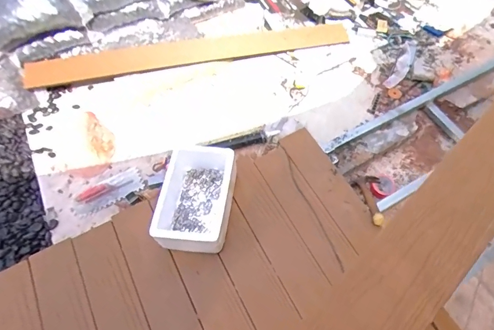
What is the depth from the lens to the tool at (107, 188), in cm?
146.5
